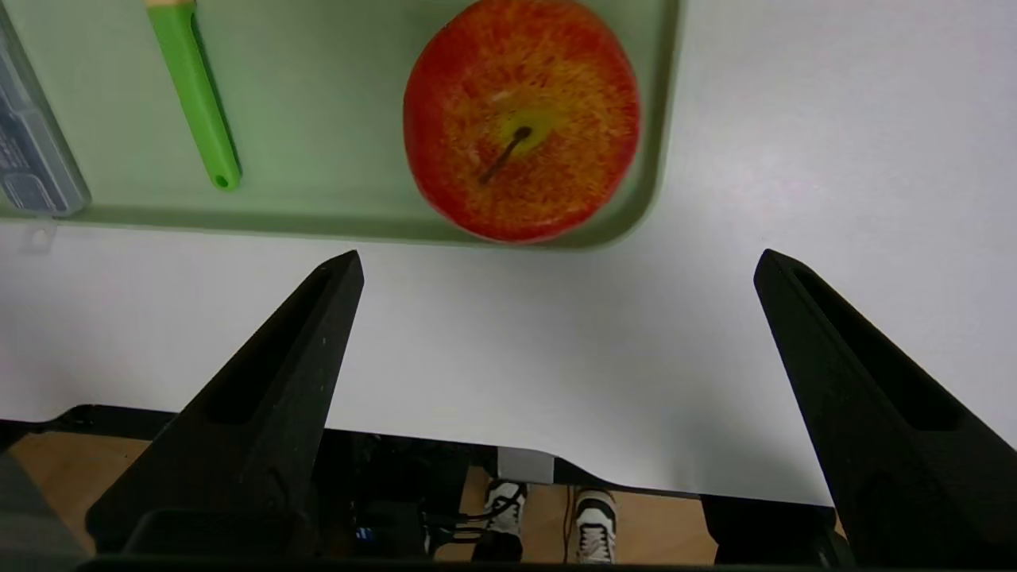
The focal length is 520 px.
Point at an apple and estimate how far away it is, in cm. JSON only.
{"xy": [520, 102], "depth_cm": 14.7}
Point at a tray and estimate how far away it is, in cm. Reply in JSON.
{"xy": [312, 58], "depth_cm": 21.8}
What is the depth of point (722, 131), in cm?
21.4
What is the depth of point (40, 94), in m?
0.239
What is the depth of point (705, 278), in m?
0.243
